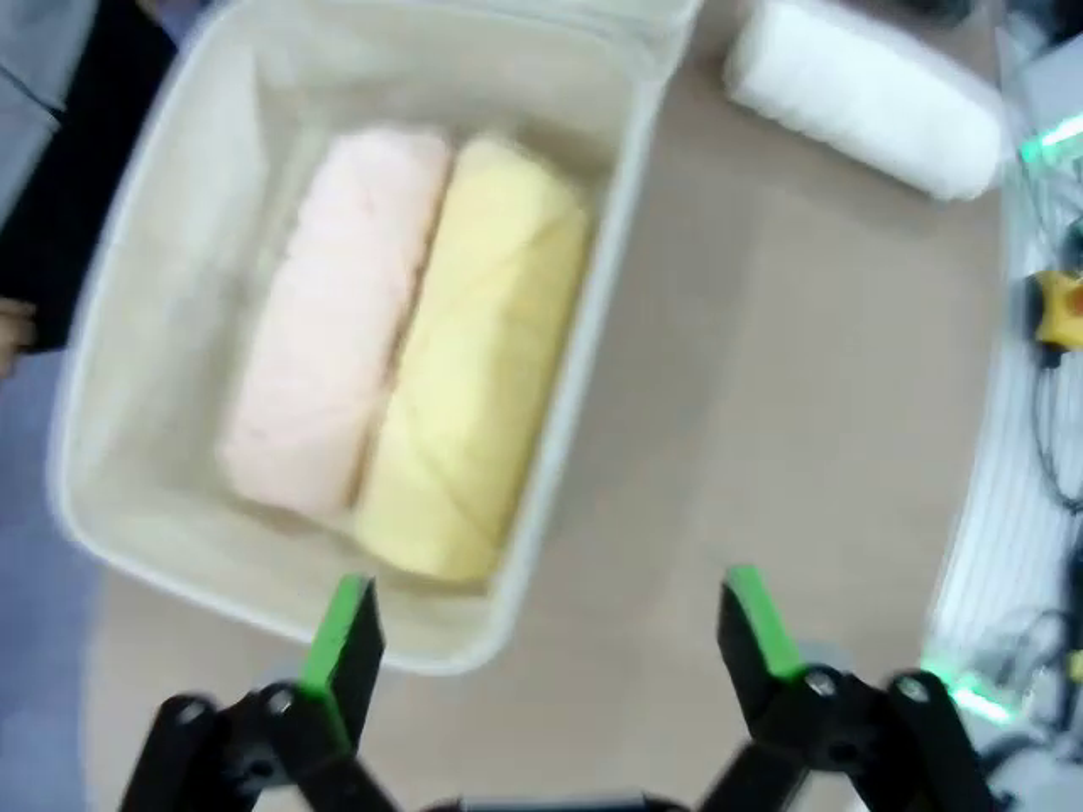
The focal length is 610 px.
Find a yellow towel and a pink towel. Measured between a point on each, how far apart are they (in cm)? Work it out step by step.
Yellow towel: pixel (476, 373), depth: about 29.6 cm
Pink towel: pixel (332, 322), depth: about 30.3 cm
Gap across the image: about 8.2 cm
Depth gap = 30.3 - 29.6 = 0.7 cm
Straight-line distance = sqrt(gap across the image^2 + depth gap^2) = sqrt(8.2^2 + 0.7^2) = 8.2 cm
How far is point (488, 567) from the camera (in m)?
0.304
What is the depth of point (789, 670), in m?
0.099
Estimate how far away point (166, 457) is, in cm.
31.3
